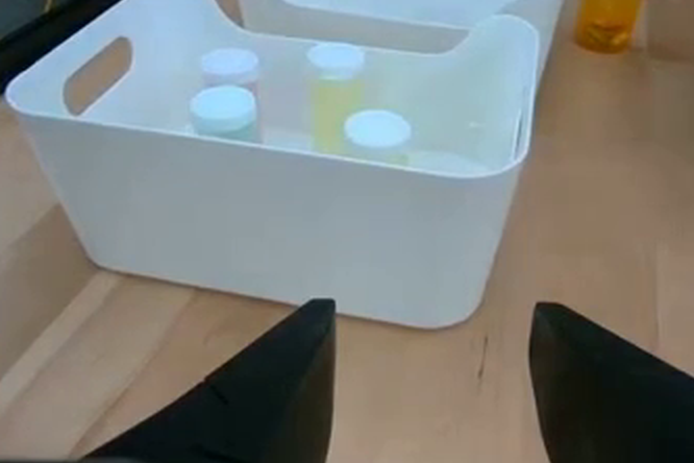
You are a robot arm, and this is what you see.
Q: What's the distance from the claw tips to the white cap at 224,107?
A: 0.19m.
